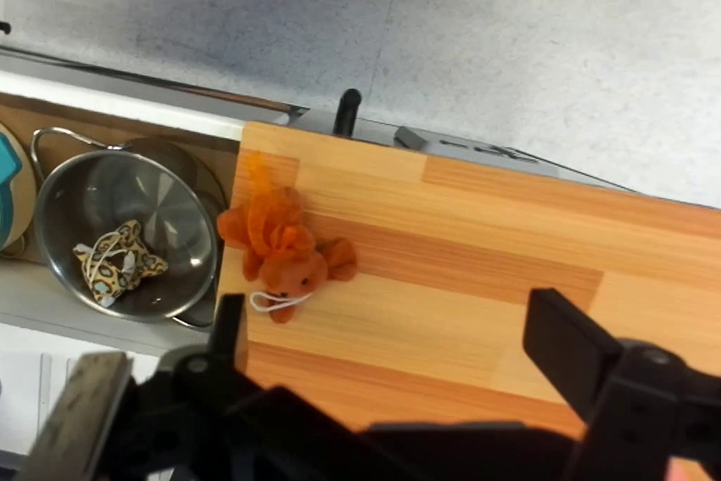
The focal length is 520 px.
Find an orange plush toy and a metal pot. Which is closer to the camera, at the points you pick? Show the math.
Orange plush toy: pixel (261, 227), depth ≈ 30.1 cm
Metal pot: pixel (139, 180), depth ≈ 41.1 cm
Depths: 30.1 < 41.1
Closer: orange plush toy
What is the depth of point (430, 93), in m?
0.801
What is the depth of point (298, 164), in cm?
30.1
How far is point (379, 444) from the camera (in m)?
0.085
